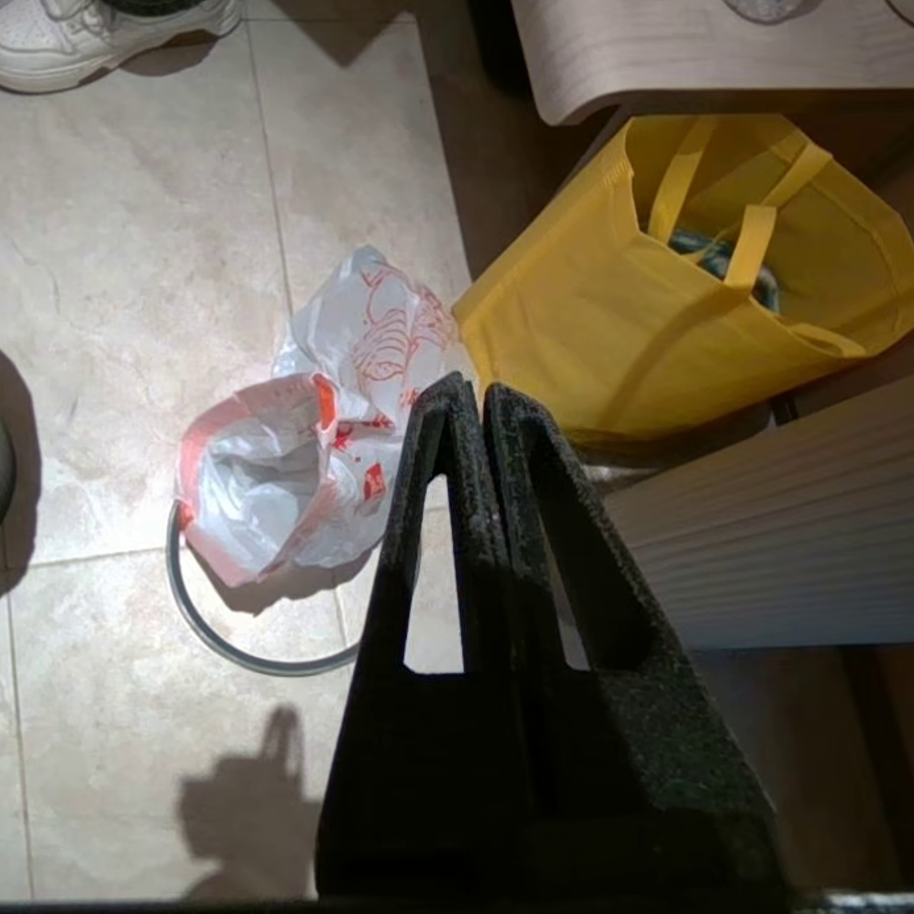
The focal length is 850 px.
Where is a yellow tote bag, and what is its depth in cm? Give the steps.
Location: (610, 329)
Edge pixels: (622, 129), (737, 408)
Apparent span = sqrt((737 - 622)**2 + (408 - 129)**2) = 302 px
Actual span ~ 25.5 cm
Depth = focal length * actual span / apparent span = 850 * 25.5 / 302 = 71.8 cm
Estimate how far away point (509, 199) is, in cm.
102.0
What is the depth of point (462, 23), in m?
1.056
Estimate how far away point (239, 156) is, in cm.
94.4
